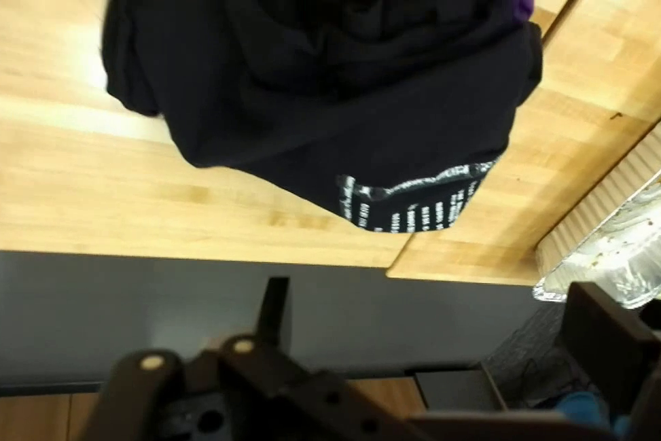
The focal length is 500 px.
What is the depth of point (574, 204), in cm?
81.6
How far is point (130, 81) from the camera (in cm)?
41.9
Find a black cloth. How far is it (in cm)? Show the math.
Location: (339, 116)
Endpoints: (148, 116), (515, 116)
Size in pixels = 515 - 148 = 367 px
True size ~ 34.0 cm
Depth = focal length * true size / size in pixels = 500 * 34.0 / 367 = 46.3 cm
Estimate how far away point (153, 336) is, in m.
2.182
